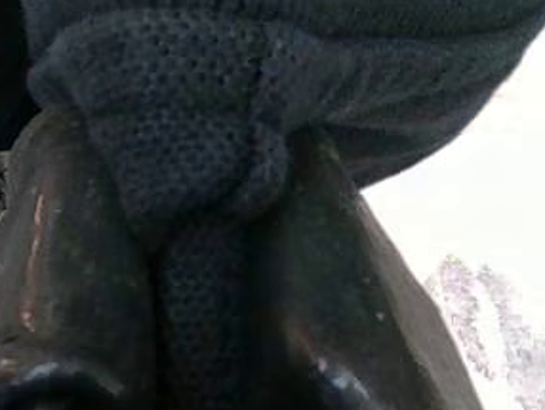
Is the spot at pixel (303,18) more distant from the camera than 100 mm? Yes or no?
no
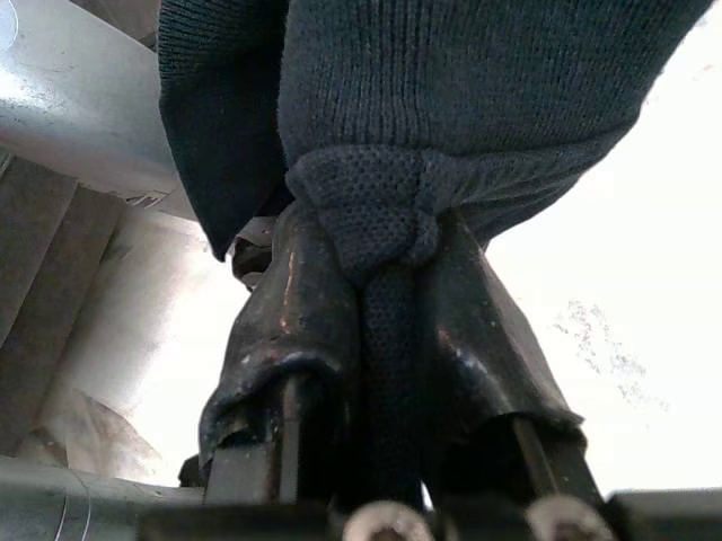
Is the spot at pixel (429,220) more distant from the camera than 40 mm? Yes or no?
yes
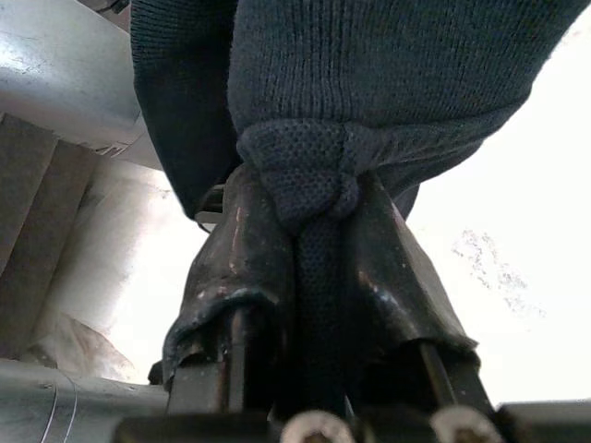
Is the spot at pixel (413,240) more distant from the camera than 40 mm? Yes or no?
yes
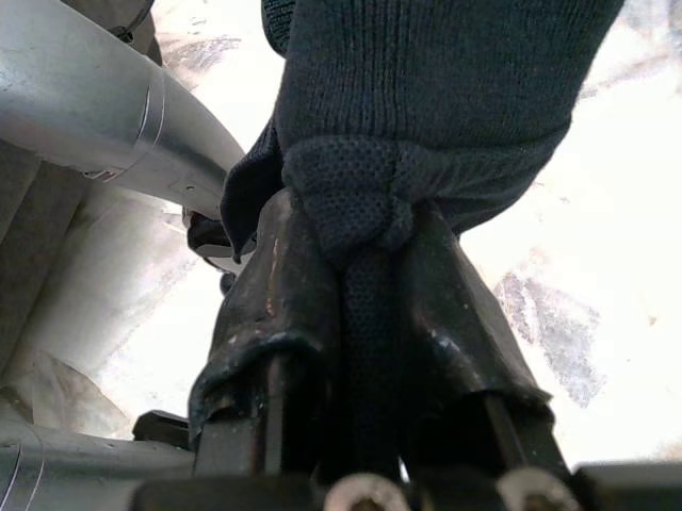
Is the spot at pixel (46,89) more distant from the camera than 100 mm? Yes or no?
yes
